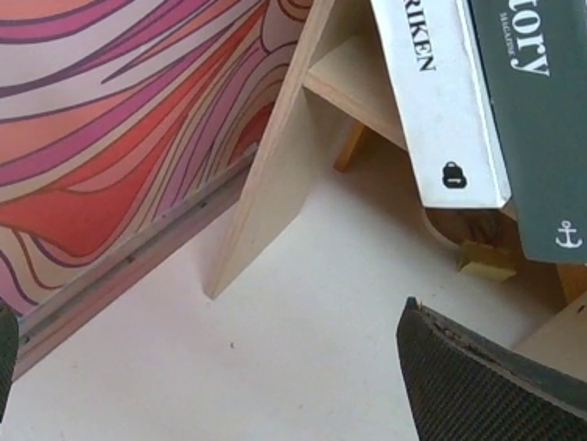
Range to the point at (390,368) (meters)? About 0.547 meters.
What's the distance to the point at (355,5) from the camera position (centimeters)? About 35.2 centimeters.
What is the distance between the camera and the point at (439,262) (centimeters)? About 65.3 centimeters.
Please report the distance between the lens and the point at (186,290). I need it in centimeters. About 53.1 centimeters.
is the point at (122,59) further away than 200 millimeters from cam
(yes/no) Yes.
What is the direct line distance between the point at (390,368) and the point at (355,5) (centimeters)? About 32.1 centimeters.
